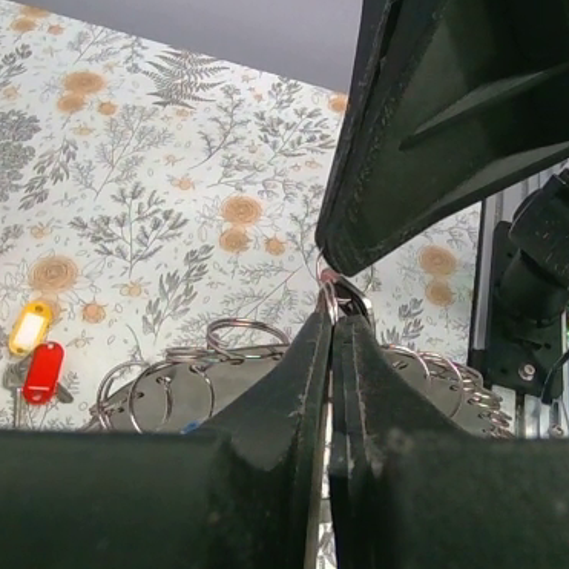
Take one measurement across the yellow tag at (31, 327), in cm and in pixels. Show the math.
Real size: about 4.7 cm
Endpoints: (19, 355), (42, 303)
Size in pixels = sqrt((42 - 19)^2 + (355 - 303)^2) = 57 px
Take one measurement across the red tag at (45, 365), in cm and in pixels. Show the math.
Real size: about 4.6 cm
Endpoints: (34, 403), (52, 343)
Size in pixels = sqrt((52 - 34)^2 + (403 - 343)^2) = 63 px
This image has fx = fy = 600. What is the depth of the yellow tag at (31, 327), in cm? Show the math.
Distance from the camera = focal length * real size / size in pixels = 600 * 4.7 / 57 = 49.5 cm
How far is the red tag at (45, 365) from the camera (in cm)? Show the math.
Distance from the camera = focal length * real size / size in pixels = 600 * 4.6 / 63 = 43.8 cm
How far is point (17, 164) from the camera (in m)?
0.58
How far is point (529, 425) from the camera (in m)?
0.50
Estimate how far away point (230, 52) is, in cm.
80.5
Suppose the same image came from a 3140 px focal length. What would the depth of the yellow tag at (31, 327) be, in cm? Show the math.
Distance from the camera = focal length * real size / size in pixels = 3140 * 4.7 / 57 = 258.9 cm
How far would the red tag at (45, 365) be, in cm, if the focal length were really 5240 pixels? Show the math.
Distance from the camera = focal length * real size / size in pixels = 5240 * 4.6 / 63 = 382.6 cm
